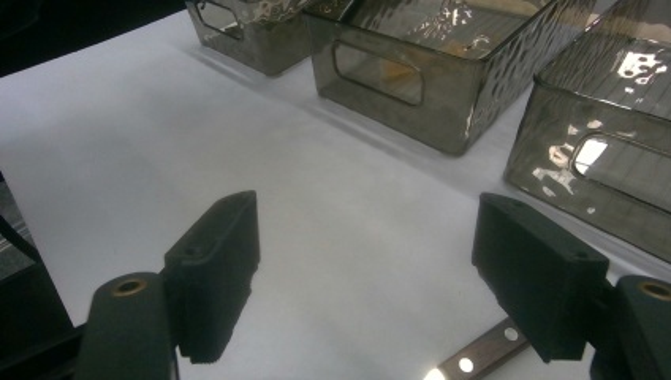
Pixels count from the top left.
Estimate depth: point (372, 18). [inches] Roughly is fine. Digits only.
13

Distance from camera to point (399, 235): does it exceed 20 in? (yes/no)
no

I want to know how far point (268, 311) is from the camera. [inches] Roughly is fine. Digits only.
7

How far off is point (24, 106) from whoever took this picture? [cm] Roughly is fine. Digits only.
36

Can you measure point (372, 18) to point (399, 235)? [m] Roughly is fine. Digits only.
0.23

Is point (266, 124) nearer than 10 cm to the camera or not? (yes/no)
no

